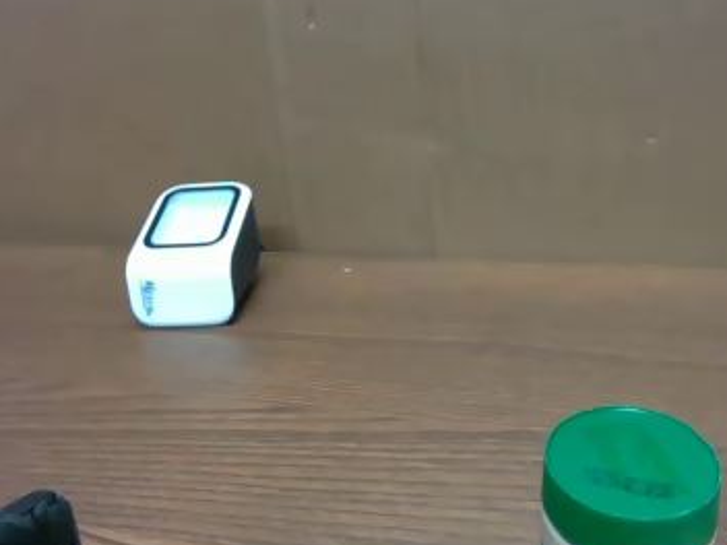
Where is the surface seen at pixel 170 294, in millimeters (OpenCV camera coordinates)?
(-156, 18, 564)

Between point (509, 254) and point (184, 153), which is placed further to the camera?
point (184, 153)

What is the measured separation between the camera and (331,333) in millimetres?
534

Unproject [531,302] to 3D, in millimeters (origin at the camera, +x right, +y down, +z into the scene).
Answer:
(139, 25, 542)

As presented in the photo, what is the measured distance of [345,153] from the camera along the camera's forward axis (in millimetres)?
645

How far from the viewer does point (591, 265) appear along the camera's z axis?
0.60 m

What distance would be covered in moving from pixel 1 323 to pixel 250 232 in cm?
23.6

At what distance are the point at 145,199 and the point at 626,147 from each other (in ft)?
1.65

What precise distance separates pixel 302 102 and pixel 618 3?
0.29 m

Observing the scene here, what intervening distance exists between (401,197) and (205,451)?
0.32m

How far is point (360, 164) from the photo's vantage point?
0.64m

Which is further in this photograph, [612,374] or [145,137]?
[145,137]

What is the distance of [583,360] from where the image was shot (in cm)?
45.5

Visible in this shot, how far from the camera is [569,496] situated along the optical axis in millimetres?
232

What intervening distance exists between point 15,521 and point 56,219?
0.80m

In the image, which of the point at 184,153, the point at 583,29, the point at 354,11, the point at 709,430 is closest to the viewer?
the point at 709,430

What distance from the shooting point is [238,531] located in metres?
0.35

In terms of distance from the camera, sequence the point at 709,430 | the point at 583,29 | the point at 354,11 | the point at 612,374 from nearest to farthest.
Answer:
the point at 709,430, the point at 612,374, the point at 583,29, the point at 354,11

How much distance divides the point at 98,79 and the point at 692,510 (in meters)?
0.68

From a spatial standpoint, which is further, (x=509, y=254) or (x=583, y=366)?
(x=509, y=254)

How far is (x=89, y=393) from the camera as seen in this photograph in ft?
1.62

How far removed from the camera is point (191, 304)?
565 millimetres

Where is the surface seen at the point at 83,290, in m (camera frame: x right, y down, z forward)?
(-0.269, 0.017, 0.672)
